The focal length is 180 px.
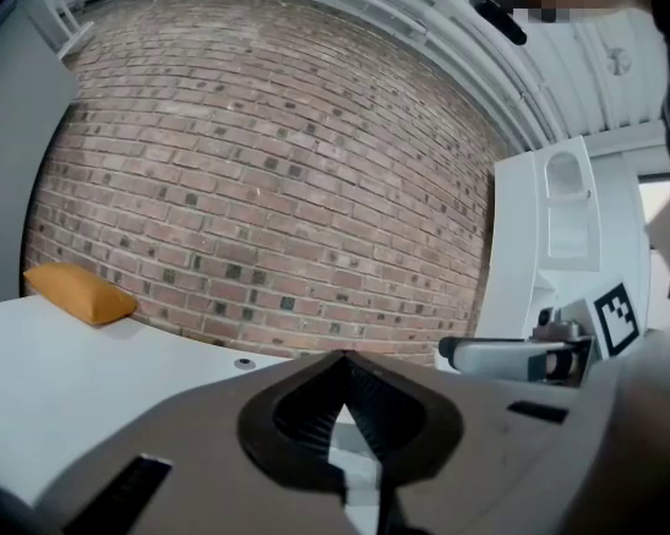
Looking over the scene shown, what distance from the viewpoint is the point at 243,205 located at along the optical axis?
495 millimetres

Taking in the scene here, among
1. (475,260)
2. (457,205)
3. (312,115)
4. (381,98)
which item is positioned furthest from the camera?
(475,260)

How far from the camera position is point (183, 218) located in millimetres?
440

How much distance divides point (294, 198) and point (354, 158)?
0.27 m

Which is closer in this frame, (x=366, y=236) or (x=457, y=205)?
(x=366, y=236)

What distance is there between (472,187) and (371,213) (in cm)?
69.8

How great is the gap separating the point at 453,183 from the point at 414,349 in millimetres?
822

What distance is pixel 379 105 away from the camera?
0.61 metres

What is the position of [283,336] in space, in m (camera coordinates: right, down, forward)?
(-0.164, 0.220, 0.561)

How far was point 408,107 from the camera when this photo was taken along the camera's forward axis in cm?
66.1

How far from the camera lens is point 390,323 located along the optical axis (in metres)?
0.69

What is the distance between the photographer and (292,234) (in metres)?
0.55

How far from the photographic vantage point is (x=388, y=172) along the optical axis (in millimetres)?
643

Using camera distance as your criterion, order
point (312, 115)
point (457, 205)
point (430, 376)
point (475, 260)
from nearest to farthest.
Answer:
point (430, 376) → point (312, 115) → point (457, 205) → point (475, 260)

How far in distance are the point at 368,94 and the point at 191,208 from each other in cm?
80.4

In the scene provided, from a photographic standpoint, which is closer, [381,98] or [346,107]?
[346,107]

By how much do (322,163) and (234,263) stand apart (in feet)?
1.39

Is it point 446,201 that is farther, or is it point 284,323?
point 446,201

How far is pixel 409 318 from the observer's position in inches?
28.46

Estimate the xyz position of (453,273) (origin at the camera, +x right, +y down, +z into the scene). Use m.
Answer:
(0.572, 0.033, 0.797)

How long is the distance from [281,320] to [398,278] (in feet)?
1.48

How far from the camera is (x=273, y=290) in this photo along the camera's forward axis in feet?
1.78

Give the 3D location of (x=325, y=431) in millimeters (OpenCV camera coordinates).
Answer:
(-5, 85, 78)
